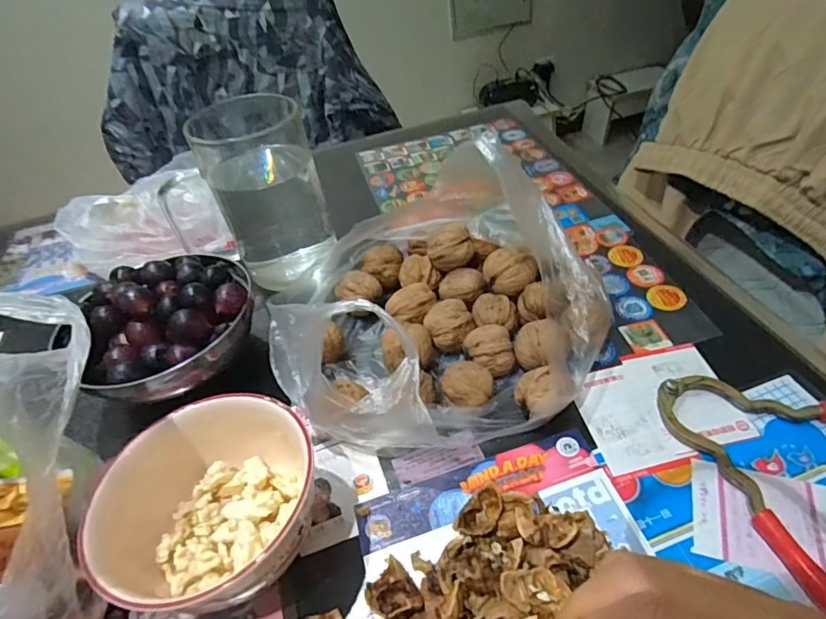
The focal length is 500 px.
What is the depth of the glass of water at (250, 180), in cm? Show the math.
Edge pixels: (219, 101), (295, 280)
Physical size ≈ 17.1 cm
Size in the image = √((295 − 219)² + (280 − 101)²) = 194 px
Distance = focal length × physical size / size in the image = 500 × 17.1 / 194 = 44.1 cm
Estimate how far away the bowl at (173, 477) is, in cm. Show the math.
Edge pixels: (84, 516), (312, 516)
Physical size ≈ 12.9 cm
Size in the image = 312 − 84 = 228 px
Distance = focal length × physical size / size in the image = 500 × 12.9 / 228 = 28.3 cm
